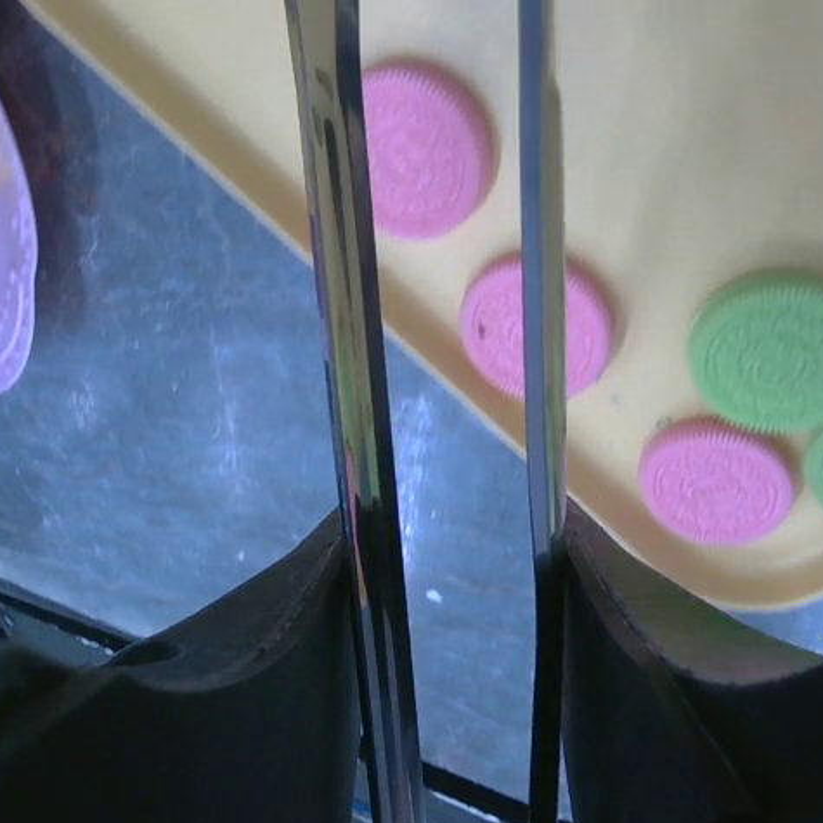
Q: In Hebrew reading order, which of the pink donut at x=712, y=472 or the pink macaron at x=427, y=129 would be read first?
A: the pink donut
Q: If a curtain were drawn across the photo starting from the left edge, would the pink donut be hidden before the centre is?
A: no
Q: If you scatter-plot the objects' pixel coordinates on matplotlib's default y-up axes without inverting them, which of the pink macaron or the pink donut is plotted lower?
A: the pink macaron
